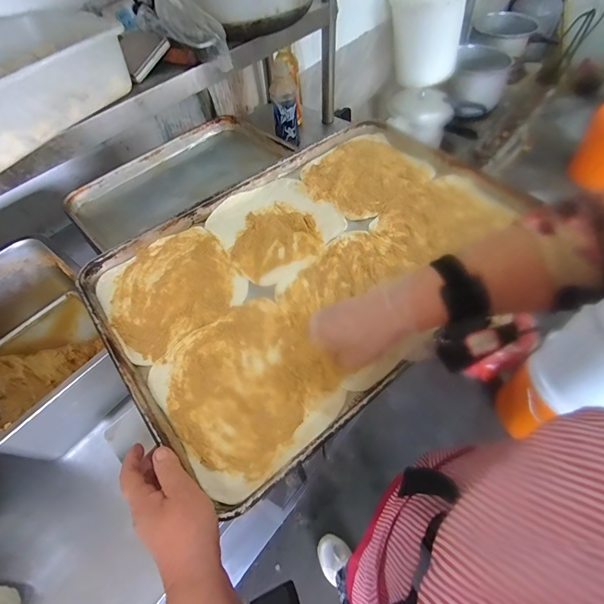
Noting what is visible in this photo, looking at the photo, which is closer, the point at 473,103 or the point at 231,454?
the point at 231,454

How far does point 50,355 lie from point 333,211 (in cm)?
56.8

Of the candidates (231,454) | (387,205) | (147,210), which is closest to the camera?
(231,454)

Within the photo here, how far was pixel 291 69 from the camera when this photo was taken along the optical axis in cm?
94.1

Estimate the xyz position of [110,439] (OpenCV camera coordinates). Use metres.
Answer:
(-0.307, 0.220, 0.545)

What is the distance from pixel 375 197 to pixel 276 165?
18.4 centimetres

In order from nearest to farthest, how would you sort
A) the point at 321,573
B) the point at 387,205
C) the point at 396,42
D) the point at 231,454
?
the point at 231,454 → the point at 387,205 → the point at 321,573 → the point at 396,42

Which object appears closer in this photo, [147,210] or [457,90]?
[147,210]

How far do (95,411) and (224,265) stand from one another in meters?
0.329

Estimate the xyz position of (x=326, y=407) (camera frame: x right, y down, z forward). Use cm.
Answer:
(2.7, 11.6, 37.6)

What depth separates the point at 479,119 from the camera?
1.795 meters

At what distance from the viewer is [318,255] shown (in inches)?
19.22

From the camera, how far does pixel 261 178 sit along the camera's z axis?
0.596m

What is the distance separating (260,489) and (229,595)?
7.7 centimetres

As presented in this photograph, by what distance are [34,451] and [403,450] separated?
1152 mm

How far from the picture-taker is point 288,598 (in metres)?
0.260

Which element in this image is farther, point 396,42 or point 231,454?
point 396,42

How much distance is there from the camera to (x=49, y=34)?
62.8cm

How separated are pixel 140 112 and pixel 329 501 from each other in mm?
1343

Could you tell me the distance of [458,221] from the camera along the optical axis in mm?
528

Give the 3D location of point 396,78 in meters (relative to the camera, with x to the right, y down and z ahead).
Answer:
(0.472, -1.110, 1.693)

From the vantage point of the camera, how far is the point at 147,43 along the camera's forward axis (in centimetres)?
68.9

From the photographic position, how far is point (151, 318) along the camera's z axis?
1.491ft
